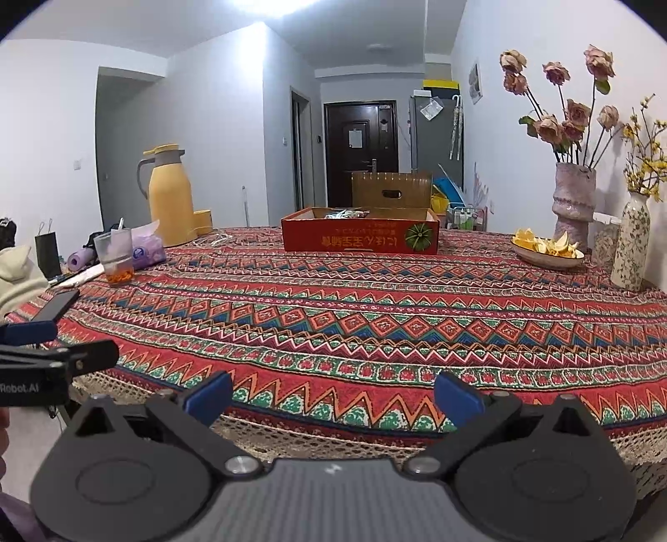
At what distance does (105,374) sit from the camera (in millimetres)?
256

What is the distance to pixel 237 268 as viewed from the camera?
565 millimetres

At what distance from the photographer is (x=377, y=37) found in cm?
276.5

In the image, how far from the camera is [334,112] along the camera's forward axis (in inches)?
173.41

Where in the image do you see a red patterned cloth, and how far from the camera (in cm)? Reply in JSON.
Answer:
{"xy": [354, 325], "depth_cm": 34.3}

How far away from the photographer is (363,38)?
2.84 m

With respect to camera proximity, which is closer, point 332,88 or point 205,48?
point 205,48

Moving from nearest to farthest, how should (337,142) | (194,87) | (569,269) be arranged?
(569,269)
(194,87)
(337,142)

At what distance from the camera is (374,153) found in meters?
4.57

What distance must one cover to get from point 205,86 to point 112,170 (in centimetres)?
189.6

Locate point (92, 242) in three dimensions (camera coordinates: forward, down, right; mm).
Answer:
(1939, -484, -1996)

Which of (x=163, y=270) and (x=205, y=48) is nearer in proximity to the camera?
(x=163, y=270)

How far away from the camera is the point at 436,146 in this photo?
283.2 centimetres

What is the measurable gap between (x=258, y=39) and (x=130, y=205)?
2.64 metres

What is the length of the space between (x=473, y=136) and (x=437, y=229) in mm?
2348

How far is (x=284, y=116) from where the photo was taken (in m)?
3.15

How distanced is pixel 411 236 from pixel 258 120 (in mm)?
2818

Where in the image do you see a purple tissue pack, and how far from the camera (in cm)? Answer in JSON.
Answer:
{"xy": [146, 250], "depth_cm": 61.3}

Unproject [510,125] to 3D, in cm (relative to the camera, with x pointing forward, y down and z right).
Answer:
(134.0, -99.4, 98.6)
